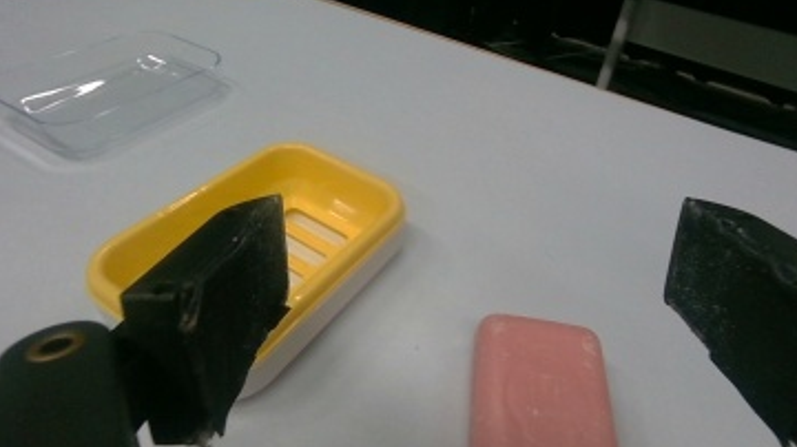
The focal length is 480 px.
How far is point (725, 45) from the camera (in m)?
1.553
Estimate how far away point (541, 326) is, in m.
0.206
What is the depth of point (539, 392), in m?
0.182
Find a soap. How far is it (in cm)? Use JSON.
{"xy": [543, 392], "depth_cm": 18.2}
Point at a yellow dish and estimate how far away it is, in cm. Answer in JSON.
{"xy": [357, 198], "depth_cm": 26.7}
